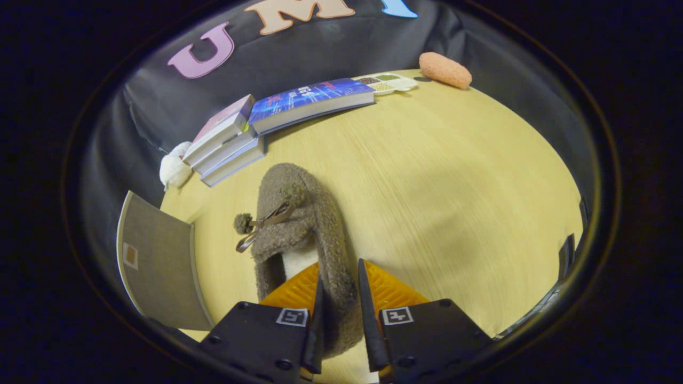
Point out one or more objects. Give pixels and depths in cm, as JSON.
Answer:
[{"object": "large blue book", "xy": [312, 101], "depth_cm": 30.3}, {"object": "shoe", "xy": [298, 229], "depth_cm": 14.3}, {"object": "wooden table", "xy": [453, 203], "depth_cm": 19.0}]

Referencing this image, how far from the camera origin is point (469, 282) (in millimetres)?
135

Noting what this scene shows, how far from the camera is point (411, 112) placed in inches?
12.02

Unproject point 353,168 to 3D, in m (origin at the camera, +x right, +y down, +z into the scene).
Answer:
(0.011, -0.052, 0.255)

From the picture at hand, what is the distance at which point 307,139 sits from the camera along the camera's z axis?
32.0 cm

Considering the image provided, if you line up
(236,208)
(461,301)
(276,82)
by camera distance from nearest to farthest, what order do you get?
(461,301) < (236,208) < (276,82)

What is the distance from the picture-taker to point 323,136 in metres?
0.315

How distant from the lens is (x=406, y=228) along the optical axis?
190 mm

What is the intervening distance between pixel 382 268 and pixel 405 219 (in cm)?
7.0

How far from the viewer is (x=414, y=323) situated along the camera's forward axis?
0.179ft

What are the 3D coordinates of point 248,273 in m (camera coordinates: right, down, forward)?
(-0.142, 0.124, 0.205)

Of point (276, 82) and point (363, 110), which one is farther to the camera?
point (276, 82)

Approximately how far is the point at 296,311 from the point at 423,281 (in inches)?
5.52

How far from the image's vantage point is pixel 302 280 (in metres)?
0.110

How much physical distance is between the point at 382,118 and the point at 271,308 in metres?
0.366

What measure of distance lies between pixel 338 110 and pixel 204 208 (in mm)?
385

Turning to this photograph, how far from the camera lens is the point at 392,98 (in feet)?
1.143

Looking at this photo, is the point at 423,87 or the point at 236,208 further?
the point at 423,87
